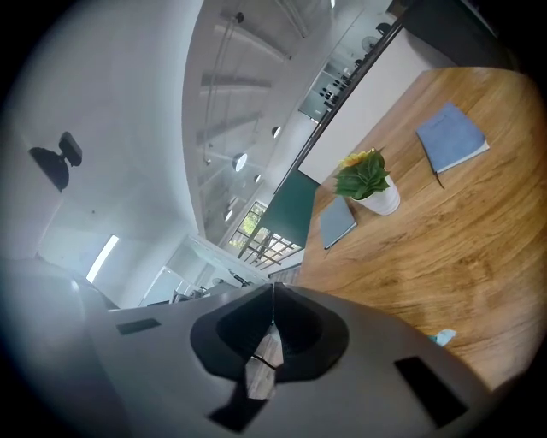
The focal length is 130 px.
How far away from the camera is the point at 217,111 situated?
98.65 inches

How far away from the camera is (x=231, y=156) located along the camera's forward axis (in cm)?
404.9

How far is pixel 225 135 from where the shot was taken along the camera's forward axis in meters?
3.302

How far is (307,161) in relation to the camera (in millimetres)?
812

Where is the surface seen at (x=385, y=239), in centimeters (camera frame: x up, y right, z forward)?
(-5.1, 26.2, 24.7)

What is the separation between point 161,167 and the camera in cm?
154.0

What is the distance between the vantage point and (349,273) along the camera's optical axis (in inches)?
11.96

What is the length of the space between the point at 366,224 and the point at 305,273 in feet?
0.992

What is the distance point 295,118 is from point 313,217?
542.9cm

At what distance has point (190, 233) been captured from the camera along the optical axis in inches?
112.30

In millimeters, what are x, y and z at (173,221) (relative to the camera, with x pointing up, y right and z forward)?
(-89, -2584, 2789)

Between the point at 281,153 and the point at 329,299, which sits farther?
the point at 281,153

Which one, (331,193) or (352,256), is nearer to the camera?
(352,256)

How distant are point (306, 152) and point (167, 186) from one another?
236.5 centimetres

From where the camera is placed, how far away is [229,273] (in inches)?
134.39

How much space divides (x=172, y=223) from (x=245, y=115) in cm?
389.3

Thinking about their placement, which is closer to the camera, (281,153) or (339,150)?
(339,150)
